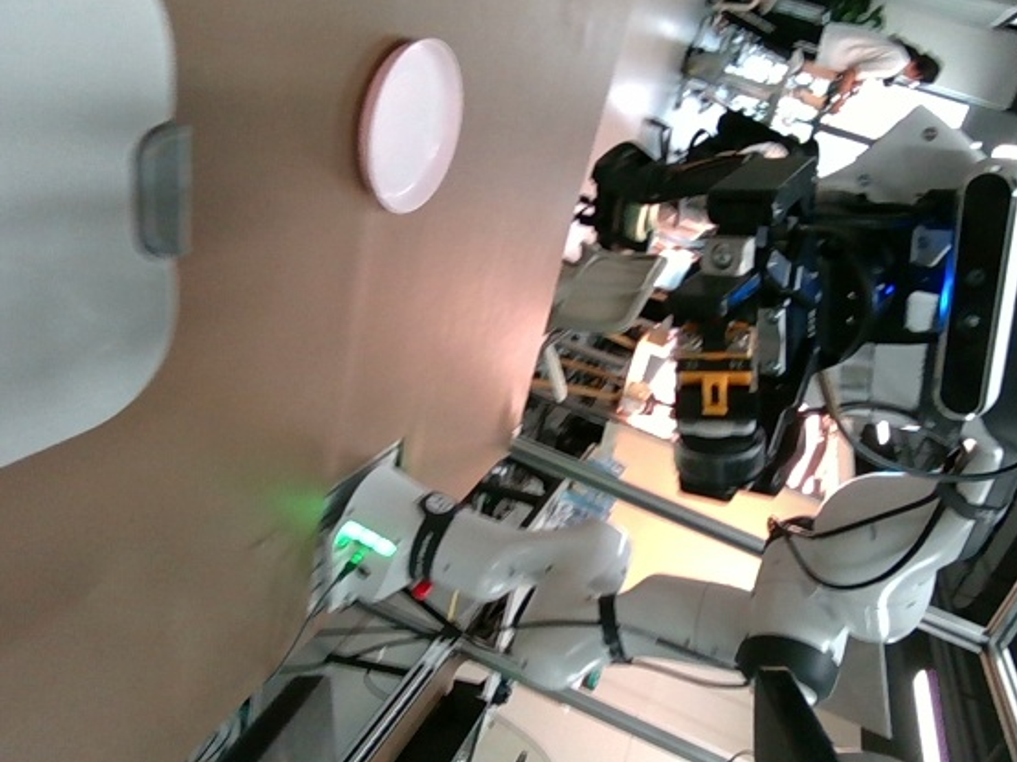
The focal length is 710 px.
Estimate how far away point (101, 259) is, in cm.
34.9
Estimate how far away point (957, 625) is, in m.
1.603
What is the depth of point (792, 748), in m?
0.119
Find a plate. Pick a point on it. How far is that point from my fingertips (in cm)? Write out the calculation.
Where the fingertips would meet: at (548, 684), depth: about 16.4 cm
Plate: at (410, 123), depth: about 72.7 cm
Forward = object depth - fingertip depth = 72.7 - 16.4 = 56.3 cm
Right of the fingertips: about -17.7 cm
Down from the fingertips: about -36.2 cm
Straight-line distance = sqrt(forward^2 + right^2 + down^2) = sqrt(56.3^2 + (-17.7)^2 + (-36.2)^2) = 69.2 cm
